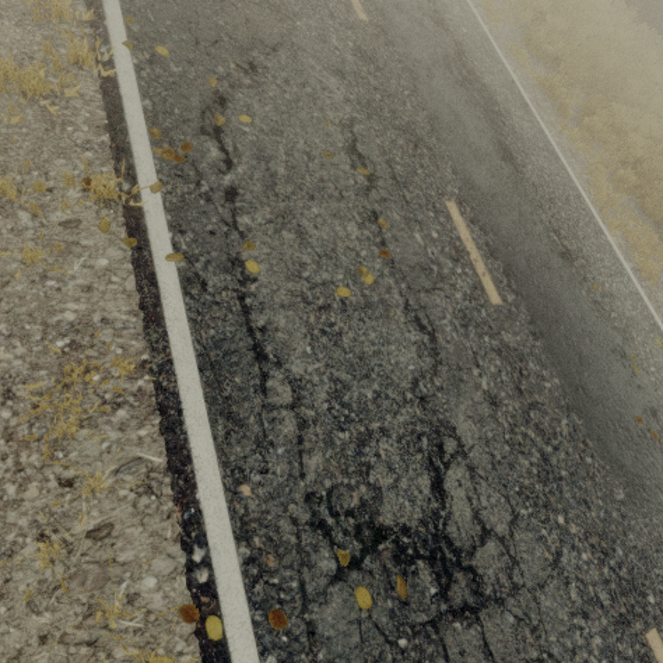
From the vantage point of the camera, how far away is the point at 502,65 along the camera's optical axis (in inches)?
350

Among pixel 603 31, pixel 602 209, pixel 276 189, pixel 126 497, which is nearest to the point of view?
pixel 126 497

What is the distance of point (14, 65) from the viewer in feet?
13.5

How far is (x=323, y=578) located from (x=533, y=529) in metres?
2.12

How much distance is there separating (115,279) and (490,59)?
8.39 meters

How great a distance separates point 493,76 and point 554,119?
186cm

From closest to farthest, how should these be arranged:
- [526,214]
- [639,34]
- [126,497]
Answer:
[126,497]
[526,214]
[639,34]

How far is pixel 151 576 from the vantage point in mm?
2915

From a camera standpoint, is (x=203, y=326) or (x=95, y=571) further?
(x=203, y=326)

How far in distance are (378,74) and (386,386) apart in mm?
4775

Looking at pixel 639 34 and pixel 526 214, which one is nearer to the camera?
pixel 526 214

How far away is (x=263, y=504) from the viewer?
3280 mm

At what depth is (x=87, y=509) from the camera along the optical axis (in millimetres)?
2943

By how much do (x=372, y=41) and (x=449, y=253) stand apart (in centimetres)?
381

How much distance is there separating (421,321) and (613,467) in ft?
8.92

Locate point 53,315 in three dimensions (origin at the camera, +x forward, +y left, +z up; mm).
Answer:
(3407, 2121, 118)

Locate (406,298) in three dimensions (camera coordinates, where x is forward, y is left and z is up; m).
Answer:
(4.73, -0.79, 0.34)

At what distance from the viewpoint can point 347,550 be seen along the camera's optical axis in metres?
3.36

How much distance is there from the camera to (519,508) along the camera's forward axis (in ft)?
13.6

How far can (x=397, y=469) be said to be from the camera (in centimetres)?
382

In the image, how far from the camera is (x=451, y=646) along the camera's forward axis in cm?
334

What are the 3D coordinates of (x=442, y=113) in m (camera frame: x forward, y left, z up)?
(6.78, -1.66, 3.25)

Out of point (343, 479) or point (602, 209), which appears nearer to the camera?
point (343, 479)
